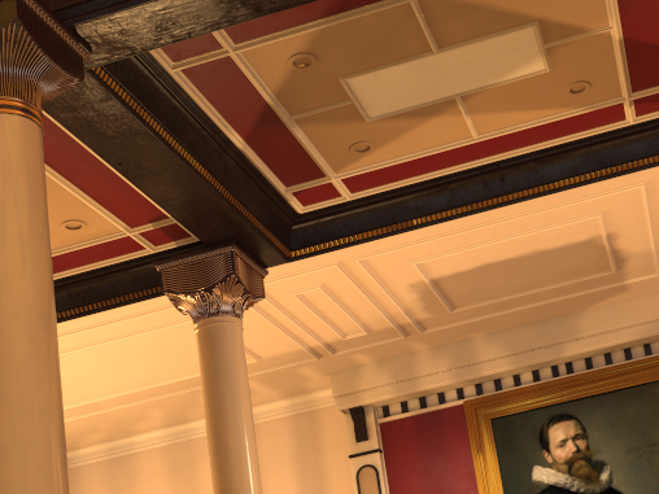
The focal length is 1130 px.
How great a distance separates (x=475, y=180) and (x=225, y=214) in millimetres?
1951

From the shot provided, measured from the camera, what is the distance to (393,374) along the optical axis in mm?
12975

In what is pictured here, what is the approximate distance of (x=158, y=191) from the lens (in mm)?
7960

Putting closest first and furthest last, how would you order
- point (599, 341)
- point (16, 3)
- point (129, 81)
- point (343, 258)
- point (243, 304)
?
1. point (16, 3)
2. point (129, 81)
3. point (243, 304)
4. point (343, 258)
5. point (599, 341)

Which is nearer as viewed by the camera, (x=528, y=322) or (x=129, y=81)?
(x=129, y=81)

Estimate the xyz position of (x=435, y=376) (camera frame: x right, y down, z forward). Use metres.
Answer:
(1.22, 1.47, 12.82)

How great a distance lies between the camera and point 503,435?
12650 mm

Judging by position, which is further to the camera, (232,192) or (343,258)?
(343,258)

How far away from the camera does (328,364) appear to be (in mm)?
12985

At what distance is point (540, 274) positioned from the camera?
1132cm

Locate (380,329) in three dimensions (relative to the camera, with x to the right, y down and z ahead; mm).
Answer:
(558, 886, 12174)

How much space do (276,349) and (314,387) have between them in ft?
5.04

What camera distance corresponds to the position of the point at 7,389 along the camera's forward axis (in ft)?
17.4

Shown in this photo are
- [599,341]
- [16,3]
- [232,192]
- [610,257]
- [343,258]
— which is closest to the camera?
[16,3]

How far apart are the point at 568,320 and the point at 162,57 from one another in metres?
6.78

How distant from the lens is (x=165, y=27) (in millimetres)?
6377

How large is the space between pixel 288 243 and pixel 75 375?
400 cm

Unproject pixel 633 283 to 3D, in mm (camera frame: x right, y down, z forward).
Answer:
(3254, 361, 11894)

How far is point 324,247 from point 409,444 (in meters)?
4.56

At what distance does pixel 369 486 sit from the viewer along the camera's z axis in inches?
507

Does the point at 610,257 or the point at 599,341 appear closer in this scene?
the point at 610,257

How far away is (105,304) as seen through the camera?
31.7ft

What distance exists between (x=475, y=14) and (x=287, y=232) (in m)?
2.76
